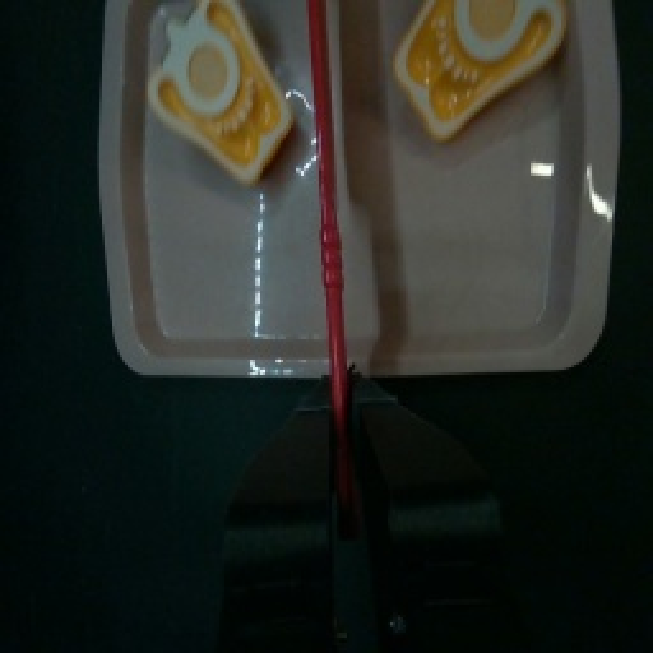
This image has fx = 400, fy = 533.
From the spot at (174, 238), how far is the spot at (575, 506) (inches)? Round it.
7 in.
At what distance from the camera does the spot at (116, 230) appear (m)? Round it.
0.18 m.
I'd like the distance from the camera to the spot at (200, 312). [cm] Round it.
19 cm.
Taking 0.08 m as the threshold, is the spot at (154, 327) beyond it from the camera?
Yes.
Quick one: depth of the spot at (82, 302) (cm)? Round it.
20 cm.
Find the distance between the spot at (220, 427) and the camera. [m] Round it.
0.19 m.
